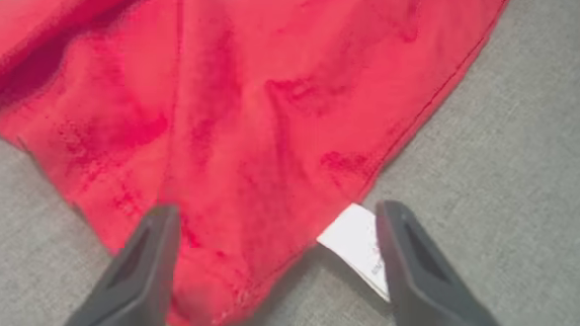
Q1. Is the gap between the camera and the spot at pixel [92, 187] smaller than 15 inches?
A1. yes

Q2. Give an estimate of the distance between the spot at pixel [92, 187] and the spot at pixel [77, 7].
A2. 3.7 inches

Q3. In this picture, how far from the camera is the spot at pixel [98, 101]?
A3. 7.6 inches

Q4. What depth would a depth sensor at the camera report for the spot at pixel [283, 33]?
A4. 9.1 inches

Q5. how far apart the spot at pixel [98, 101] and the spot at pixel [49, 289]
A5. 2.9 inches

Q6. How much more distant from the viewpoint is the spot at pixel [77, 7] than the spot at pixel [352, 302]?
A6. 2.5 inches

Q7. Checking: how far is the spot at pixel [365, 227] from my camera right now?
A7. 6.7 inches

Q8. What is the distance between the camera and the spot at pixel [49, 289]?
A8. 6.3 inches

